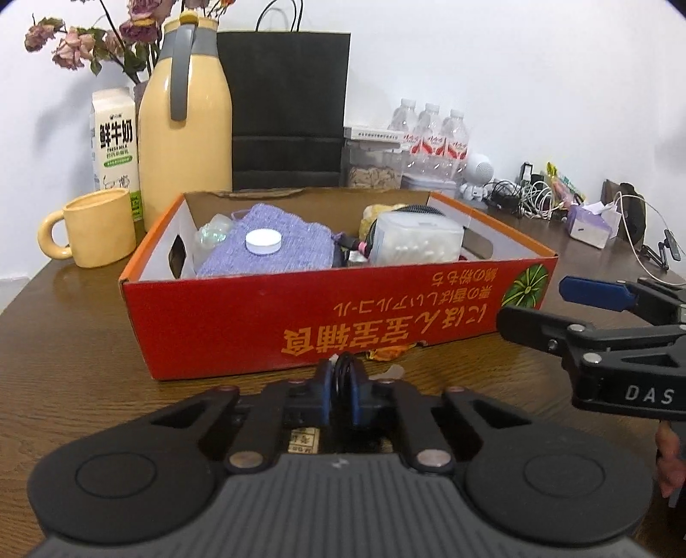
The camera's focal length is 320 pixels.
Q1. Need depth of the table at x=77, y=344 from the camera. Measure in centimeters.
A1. The table at x=77, y=344 sits about 19.2 centimeters away.

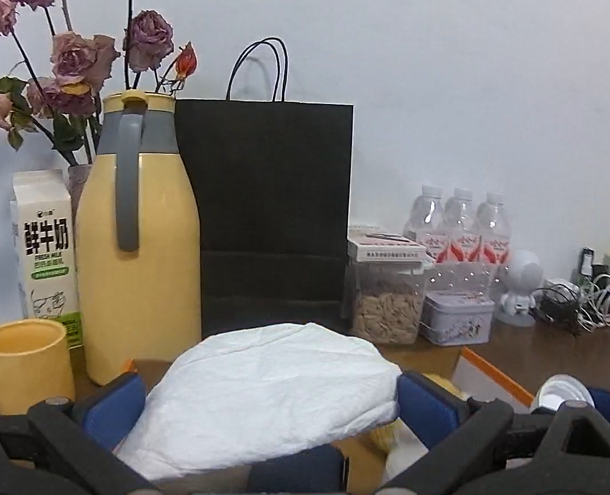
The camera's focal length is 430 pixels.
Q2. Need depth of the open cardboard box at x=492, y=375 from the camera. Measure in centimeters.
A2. The open cardboard box at x=492, y=375 sits about 35.9 centimeters away.

